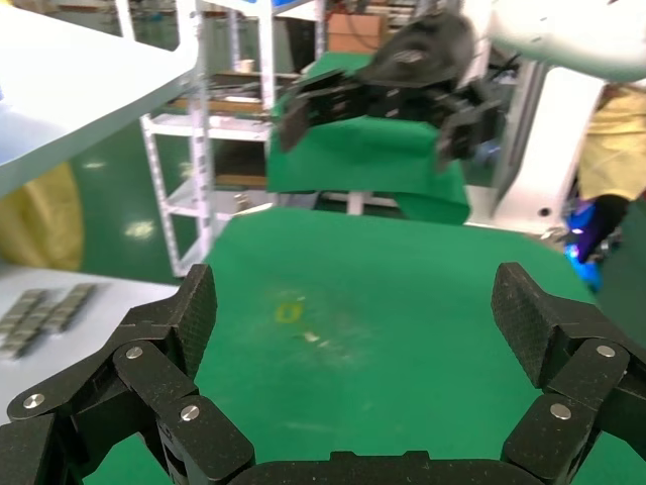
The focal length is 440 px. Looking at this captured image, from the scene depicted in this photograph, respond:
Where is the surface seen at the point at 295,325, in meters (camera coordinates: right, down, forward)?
(-0.036, 0.109, 0.573)

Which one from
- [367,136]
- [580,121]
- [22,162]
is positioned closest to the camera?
[22,162]

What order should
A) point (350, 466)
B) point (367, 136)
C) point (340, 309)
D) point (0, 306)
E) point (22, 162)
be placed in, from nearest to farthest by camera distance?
1. point (350, 466)
2. point (22, 162)
3. point (340, 309)
4. point (0, 306)
5. point (367, 136)

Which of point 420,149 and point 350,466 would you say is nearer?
point 350,466

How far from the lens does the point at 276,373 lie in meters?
0.505

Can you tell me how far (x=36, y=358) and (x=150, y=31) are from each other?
3.850 metres

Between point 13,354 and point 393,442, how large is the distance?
57.0cm

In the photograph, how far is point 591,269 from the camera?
214.4cm

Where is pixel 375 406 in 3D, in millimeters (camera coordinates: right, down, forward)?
(57, 178, 473)

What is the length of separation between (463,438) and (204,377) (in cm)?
28.7

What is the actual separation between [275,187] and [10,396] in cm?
96.6

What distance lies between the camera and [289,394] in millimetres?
481

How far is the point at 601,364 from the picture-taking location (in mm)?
98

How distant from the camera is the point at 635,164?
5.951ft

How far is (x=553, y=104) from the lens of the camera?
176.8cm

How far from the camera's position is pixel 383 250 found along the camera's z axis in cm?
73.2

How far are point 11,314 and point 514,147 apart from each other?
1.917 metres

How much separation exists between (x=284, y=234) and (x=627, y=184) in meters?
1.767

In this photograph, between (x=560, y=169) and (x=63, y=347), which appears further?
(x=560, y=169)

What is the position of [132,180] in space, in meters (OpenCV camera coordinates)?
(-1.196, -0.390, 2.756)

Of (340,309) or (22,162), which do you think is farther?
(340,309)

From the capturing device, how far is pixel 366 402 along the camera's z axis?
0.478m

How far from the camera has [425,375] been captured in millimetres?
514
